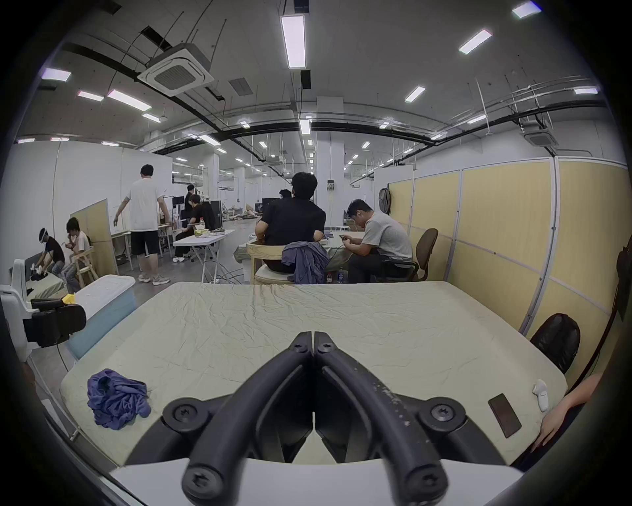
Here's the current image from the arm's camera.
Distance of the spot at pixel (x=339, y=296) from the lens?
Roughly 99.8 centimeters from the viewpoint.
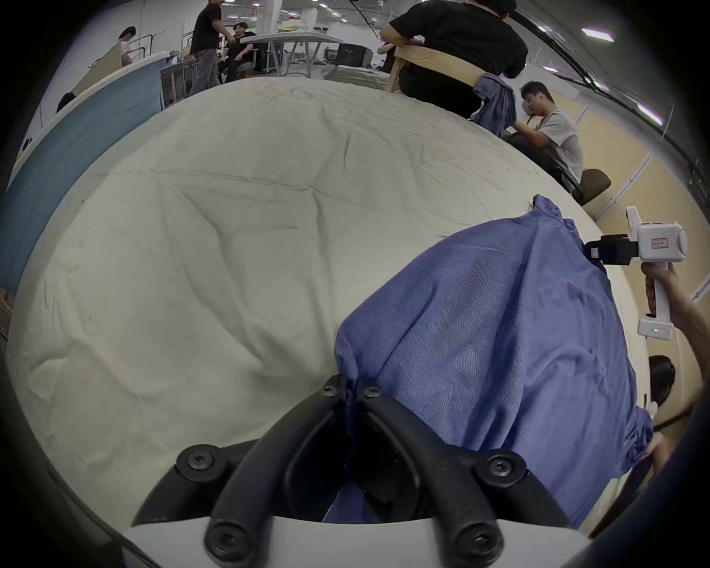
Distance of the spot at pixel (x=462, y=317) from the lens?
Roughly 11.4 centimeters from the viewpoint.
